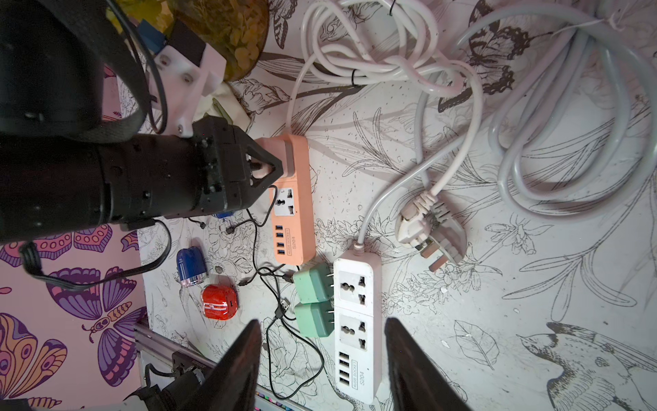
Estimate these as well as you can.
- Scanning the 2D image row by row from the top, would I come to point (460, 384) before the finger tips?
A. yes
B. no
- B
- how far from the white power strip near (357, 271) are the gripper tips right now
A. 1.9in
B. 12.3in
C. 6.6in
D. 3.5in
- C
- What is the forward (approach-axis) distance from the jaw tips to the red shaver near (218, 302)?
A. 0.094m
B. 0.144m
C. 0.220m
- C
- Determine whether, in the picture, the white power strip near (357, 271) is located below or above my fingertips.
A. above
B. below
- A
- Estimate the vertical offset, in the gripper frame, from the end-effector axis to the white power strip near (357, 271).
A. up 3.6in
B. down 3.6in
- B
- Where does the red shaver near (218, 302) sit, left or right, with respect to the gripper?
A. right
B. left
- B
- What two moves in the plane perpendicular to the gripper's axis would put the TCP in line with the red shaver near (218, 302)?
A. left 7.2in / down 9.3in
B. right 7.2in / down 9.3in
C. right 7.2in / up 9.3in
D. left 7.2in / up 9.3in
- A
